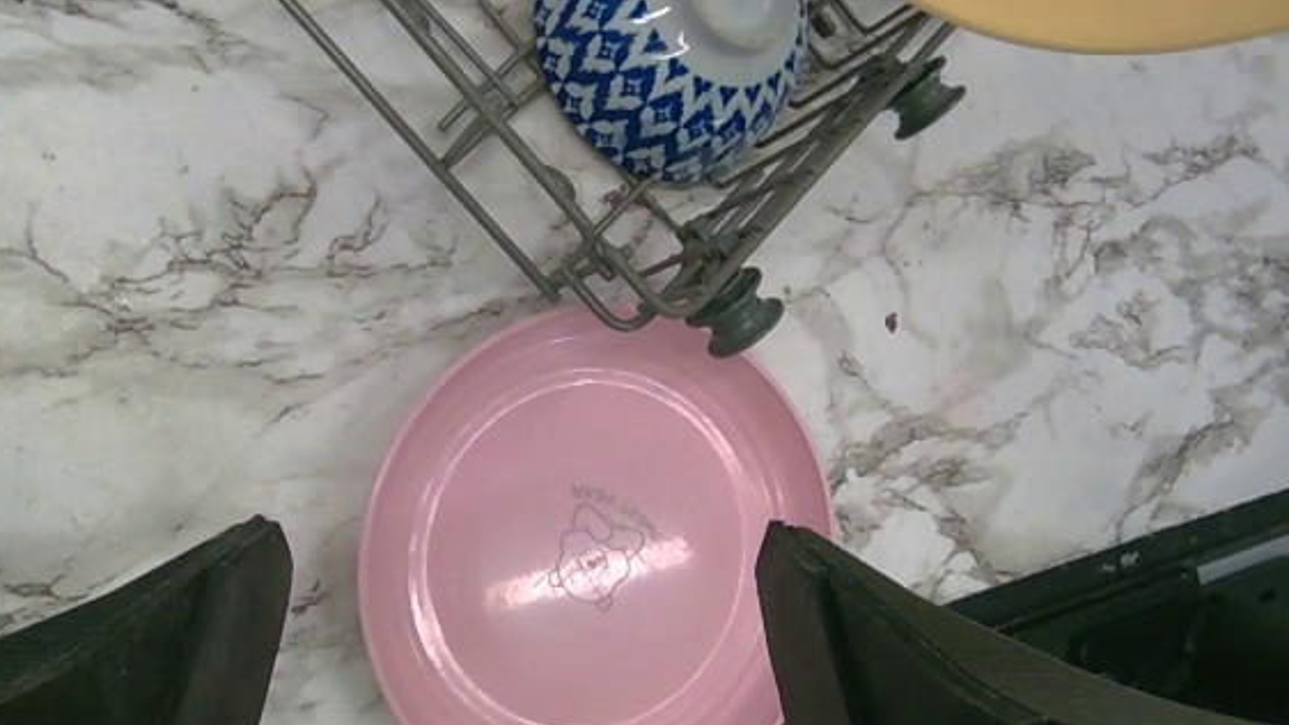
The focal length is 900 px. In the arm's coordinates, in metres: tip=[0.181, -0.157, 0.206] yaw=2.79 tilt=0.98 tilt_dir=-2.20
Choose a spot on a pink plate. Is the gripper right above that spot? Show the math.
Pink plate: pixel (579, 496)
Going straight down, the gripper lands at: (341, 512)
Error right in the picture ≈ 0.092 m
Error up in the picture ≈ 0.004 m
Picture right, in the arm's axes = (cos(yaw), sin(yaw)) = (cos(2.79), sin(2.79)) = (-0.939, 0.344)
Picture up, in the arm's axes = (-sin(yaw), cos(yaw)) = (-0.344, -0.939)
Move = error right × picture right + error up × picture up = 0.092 × (-0.939, 0.344) + 0.004 × (-0.344, -0.939) = (-0.088, 0.028) m
Goal = tip + move = (0.181, -0.157) + (-0.088, 0.028) = (0.093, -0.129) m
Distance to move = √((-0.088)² + 0.028²) = 0.092 m
Lined up (within 0.02 m)? 0.092 ≥ 0.02, so no
